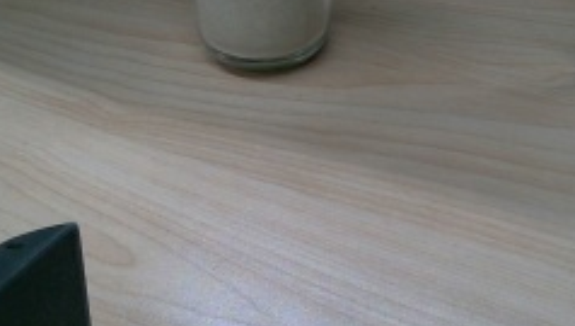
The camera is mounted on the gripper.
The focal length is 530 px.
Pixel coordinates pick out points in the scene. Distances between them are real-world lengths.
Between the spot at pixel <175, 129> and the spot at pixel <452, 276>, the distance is 120 millimetres.
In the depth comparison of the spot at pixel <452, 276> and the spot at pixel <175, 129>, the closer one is the spot at pixel <452, 276>.
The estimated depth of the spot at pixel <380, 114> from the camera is 214 millimetres.
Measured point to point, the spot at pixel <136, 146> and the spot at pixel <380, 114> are 97 millimetres apart.
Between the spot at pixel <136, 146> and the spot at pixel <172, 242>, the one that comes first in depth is the spot at pixel <172, 242>.
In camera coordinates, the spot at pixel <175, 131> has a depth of 211 millimetres.
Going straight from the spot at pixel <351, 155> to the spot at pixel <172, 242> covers 73 millimetres.
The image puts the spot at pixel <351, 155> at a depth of 196 millimetres.
